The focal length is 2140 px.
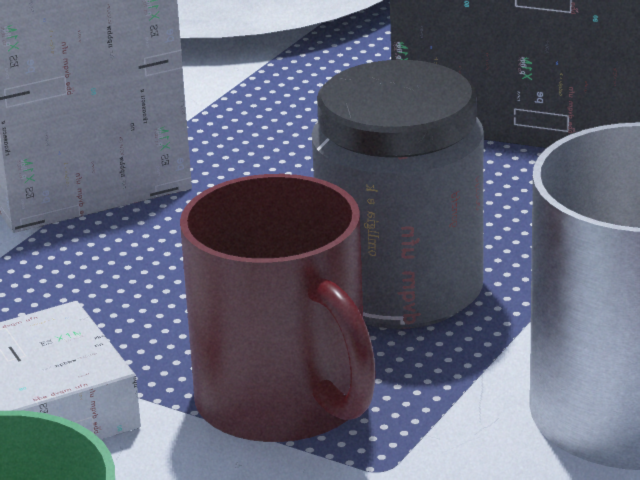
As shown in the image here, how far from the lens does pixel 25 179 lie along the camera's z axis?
104.2 centimetres

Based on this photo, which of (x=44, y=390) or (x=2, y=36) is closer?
(x=44, y=390)

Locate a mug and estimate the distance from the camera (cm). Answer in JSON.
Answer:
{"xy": [276, 307], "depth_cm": 85.9}

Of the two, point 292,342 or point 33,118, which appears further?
point 33,118

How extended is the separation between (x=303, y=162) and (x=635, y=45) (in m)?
0.180

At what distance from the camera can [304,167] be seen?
1.102m

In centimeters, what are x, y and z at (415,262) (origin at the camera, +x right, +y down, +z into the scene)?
(4.2, 1.0, 94.1)

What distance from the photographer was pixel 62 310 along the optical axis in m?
0.937

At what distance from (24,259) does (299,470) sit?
0.223 metres

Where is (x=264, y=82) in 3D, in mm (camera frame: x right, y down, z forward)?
(-31, -88, 1190)

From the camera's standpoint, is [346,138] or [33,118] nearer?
[346,138]

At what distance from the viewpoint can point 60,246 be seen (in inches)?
40.98

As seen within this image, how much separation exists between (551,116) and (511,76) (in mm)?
29

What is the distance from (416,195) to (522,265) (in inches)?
4.13

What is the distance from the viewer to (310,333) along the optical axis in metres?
0.870

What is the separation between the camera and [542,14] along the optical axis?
3.518 ft

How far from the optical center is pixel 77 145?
1.046m

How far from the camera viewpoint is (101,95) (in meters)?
1.039
